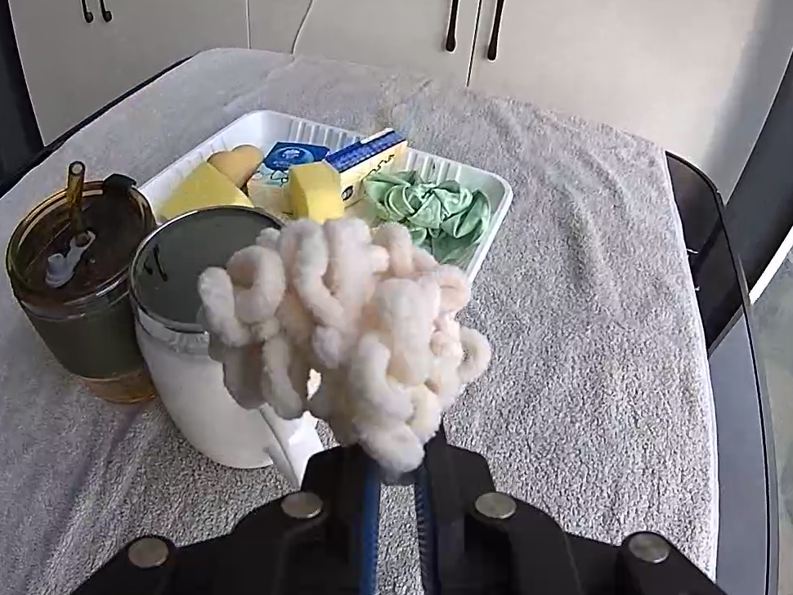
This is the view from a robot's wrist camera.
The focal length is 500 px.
What gripper opening do I need for the cream looped scrunchie, in centimetres? Just the number. Answer: 5.3
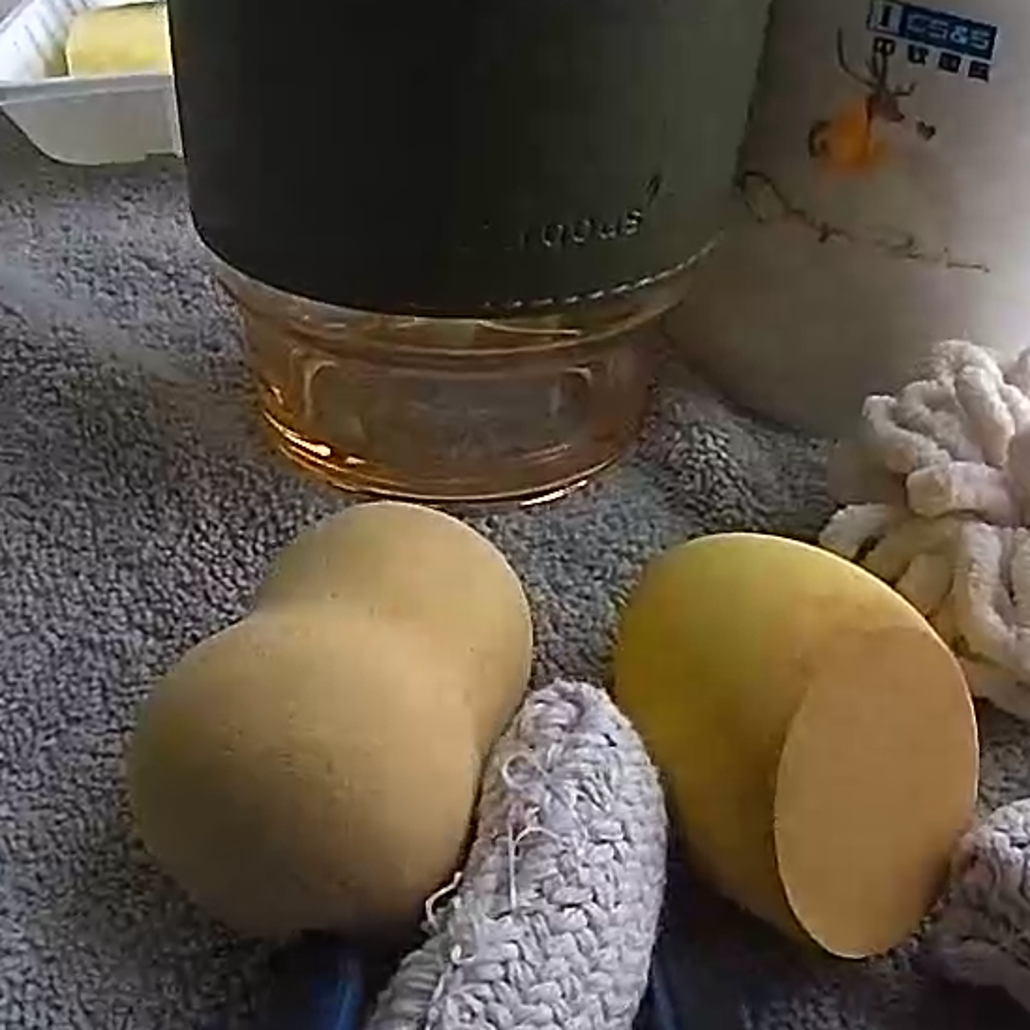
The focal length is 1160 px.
What gripper opening do I need for the tan gourd-shaped sponge located at (327,725), in centimetres? Just the number. Answer: 3.4
